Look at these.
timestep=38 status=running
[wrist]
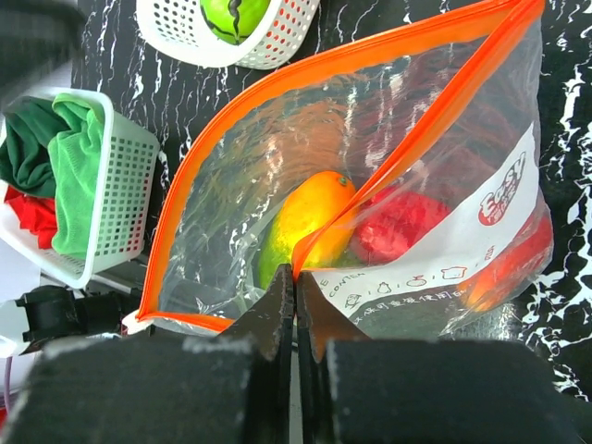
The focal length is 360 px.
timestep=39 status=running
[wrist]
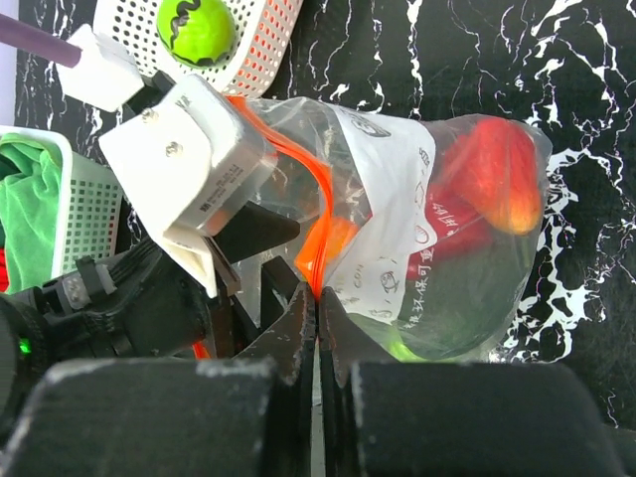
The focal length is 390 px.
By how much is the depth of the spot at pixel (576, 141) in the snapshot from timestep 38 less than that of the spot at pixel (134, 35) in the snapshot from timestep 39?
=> 19.9 centimetres.
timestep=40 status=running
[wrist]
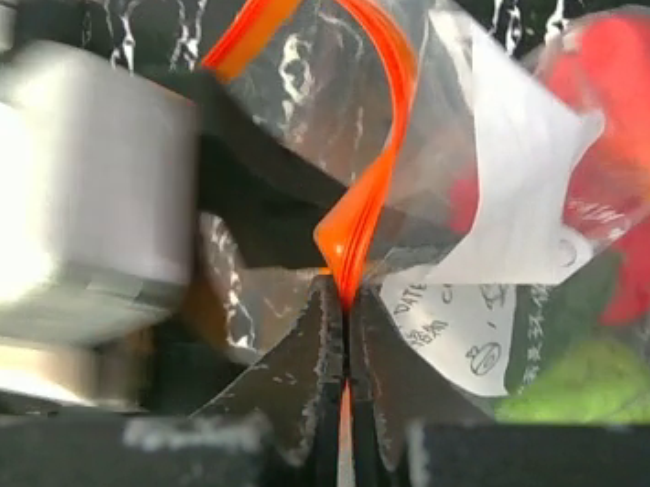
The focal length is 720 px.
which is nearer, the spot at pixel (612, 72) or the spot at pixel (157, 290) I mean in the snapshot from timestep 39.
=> The spot at pixel (157, 290).
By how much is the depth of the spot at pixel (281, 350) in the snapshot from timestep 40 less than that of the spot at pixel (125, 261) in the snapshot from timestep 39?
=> 6.9 centimetres.
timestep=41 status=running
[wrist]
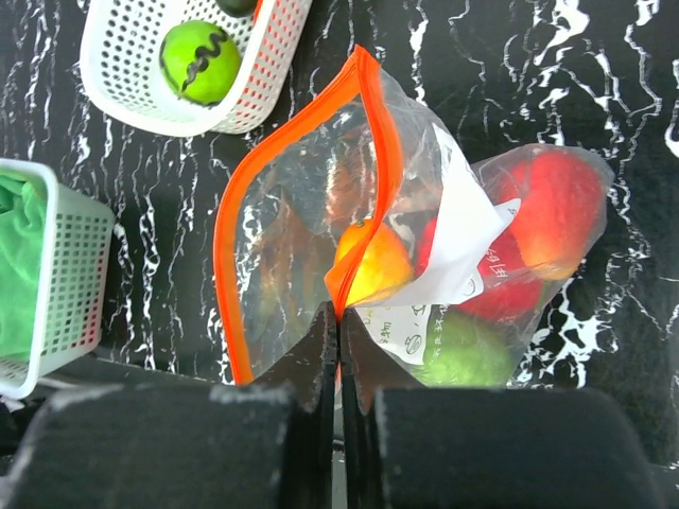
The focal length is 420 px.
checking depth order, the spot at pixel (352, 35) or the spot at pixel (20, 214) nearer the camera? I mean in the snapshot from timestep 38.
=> The spot at pixel (352, 35).
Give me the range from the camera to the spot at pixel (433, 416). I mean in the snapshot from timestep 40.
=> About 8.0 centimetres.
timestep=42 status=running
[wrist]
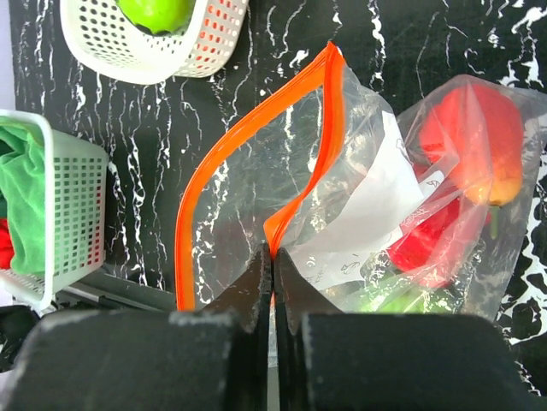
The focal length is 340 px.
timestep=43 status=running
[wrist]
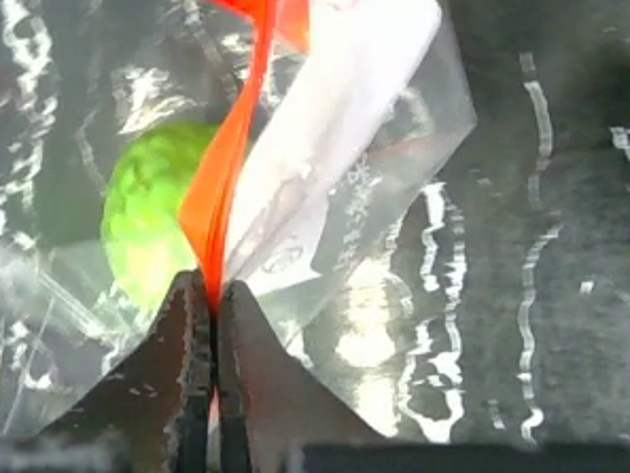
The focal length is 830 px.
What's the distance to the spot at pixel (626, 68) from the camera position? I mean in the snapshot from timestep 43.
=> About 27.9 centimetres.
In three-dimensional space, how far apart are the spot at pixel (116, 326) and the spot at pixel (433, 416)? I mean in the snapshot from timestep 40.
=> About 7.3 centimetres.
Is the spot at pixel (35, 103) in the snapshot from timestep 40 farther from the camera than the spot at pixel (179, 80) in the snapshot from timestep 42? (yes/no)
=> No.
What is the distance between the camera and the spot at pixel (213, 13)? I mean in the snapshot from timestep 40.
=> About 48.5 centimetres.
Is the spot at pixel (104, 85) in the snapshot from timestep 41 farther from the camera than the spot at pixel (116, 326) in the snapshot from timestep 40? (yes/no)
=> Yes.
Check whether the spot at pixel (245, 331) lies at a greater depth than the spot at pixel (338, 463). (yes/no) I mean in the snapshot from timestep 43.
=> Yes.
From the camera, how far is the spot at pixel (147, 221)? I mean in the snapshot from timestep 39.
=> About 12.0 centimetres.
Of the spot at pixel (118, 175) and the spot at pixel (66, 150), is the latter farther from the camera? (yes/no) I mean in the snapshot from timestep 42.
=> No.
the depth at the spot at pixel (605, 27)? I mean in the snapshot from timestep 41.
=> About 32.3 centimetres.
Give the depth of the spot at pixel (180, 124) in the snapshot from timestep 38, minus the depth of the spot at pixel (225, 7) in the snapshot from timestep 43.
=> 19.9 centimetres.
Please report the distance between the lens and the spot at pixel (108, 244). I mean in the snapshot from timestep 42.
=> About 53.6 centimetres.
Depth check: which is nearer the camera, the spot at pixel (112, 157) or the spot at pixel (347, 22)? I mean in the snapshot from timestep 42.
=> The spot at pixel (347, 22).
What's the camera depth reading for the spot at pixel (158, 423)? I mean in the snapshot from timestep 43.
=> About 8.3 centimetres.
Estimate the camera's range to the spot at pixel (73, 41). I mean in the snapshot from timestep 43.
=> About 36.9 centimetres.
